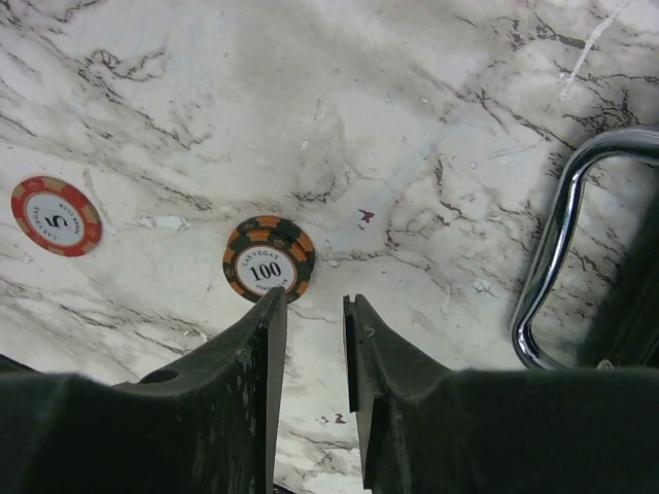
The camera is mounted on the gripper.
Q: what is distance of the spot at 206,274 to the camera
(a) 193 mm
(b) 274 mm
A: (a)
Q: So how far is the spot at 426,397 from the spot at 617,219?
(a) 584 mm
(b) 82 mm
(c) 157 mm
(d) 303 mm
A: (c)
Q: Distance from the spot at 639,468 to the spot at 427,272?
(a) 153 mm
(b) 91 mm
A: (a)
